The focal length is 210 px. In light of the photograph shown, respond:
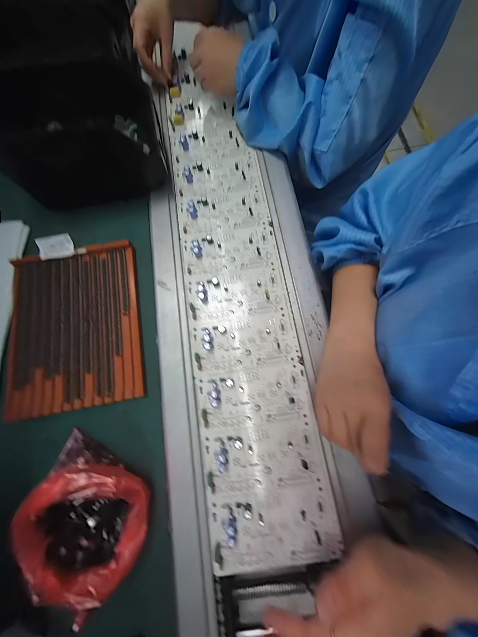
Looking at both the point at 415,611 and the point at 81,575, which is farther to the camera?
the point at 81,575

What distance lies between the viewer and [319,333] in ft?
0.965

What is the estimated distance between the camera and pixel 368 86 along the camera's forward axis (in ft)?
0.914

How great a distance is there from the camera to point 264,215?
1.158 feet

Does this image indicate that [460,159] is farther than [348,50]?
No

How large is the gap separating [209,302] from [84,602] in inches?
13.53

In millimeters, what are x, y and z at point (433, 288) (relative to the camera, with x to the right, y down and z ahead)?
(174, -27, 184)

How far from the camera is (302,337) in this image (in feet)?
0.990

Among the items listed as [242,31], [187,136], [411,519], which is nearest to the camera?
[411,519]

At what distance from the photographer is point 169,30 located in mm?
359

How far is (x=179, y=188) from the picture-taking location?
0.366 meters

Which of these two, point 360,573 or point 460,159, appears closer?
point 460,159

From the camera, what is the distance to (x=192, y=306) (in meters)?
0.315

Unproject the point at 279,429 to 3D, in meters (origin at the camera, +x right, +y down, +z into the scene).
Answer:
(0.054, 0.150, 0.280)

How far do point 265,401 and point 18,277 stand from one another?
41.2cm

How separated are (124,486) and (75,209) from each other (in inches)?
16.77

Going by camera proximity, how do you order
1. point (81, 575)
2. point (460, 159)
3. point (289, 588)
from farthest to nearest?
point (289, 588), point (81, 575), point (460, 159)

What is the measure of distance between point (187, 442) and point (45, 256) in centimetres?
35.0

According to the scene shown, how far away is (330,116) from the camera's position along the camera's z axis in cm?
30.6

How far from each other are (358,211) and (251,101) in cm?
25.1

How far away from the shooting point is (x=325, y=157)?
0.331 m

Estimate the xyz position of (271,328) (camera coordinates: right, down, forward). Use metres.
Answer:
(0.049, 0.015, 0.311)

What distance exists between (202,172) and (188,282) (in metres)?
0.213
